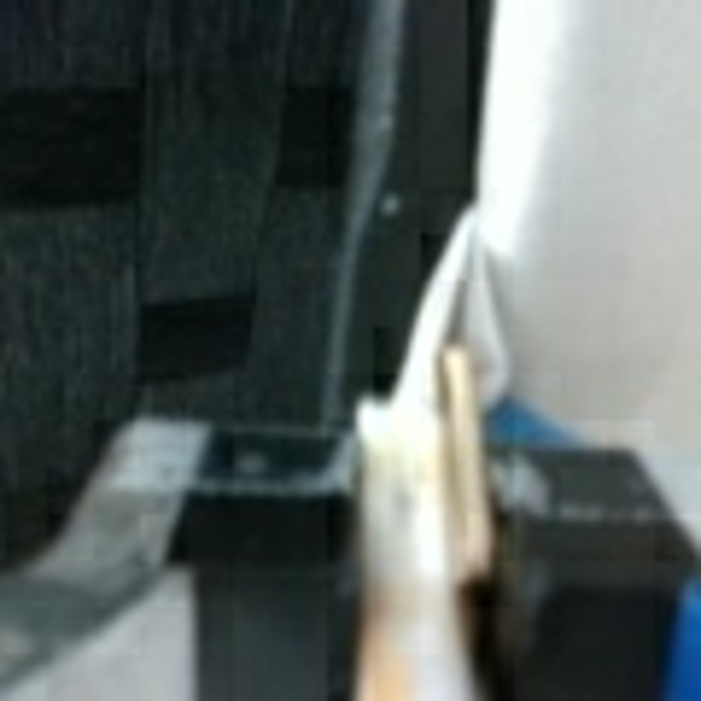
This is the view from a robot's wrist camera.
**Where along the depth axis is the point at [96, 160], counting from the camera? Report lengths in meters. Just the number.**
0.219

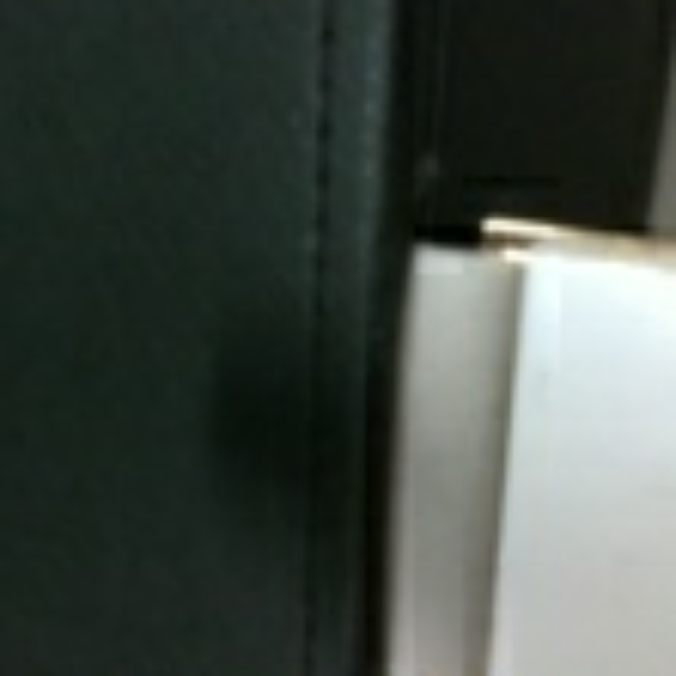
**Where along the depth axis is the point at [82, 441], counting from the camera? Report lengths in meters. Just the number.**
0.106

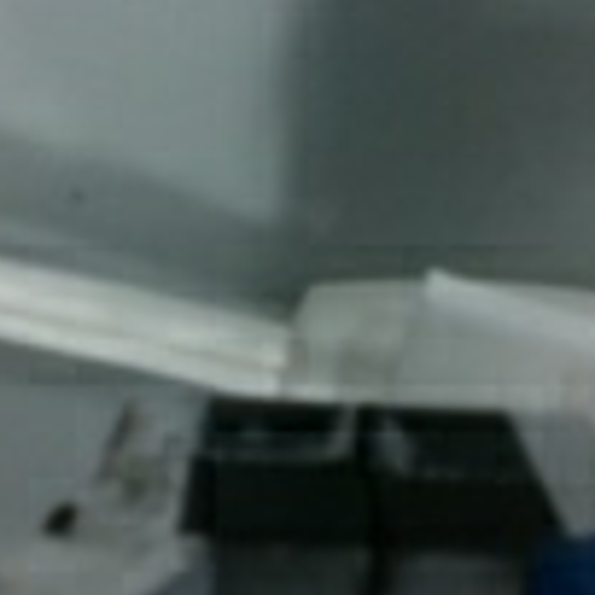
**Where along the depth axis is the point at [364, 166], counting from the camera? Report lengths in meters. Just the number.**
0.076

